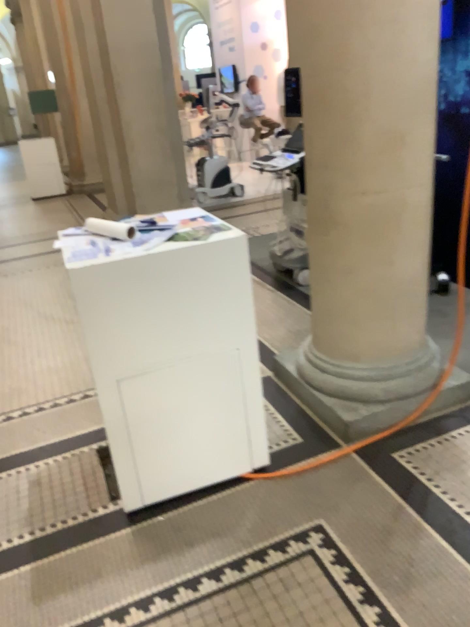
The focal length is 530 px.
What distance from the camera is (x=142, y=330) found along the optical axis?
178cm

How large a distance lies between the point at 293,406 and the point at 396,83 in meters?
1.47

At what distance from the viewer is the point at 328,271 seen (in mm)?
2285

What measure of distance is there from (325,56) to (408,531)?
67.5 inches

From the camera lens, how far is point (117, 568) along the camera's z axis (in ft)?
5.88

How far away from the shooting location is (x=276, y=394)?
266 cm

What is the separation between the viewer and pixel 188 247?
173cm

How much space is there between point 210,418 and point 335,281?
803 mm

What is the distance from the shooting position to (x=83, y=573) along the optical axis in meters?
1.79

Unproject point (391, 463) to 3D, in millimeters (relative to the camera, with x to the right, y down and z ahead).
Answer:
(630, 612, 2133)

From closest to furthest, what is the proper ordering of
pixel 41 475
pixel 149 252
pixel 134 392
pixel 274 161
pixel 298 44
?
pixel 149 252
pixel 134 392
pixel 298 44
pixel 41 475
pixel 274 161

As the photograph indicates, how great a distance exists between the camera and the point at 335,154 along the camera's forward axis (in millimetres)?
2049

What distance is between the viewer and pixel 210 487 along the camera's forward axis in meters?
2.09

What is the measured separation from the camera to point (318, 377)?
247 cm

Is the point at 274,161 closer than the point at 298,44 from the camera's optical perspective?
No

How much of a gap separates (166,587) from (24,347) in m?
2.30

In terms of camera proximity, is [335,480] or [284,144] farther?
[284,144]

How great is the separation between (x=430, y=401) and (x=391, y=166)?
3.56 ft

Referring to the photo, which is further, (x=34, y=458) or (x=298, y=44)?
(x=34, y=458)

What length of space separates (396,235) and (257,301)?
178 cm

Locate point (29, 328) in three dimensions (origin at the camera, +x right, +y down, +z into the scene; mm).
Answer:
(-1512, 121, 3859)

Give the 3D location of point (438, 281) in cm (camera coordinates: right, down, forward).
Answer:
(141, -21, 367)

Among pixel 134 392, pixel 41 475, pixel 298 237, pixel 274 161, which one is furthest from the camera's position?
pixel 298 237
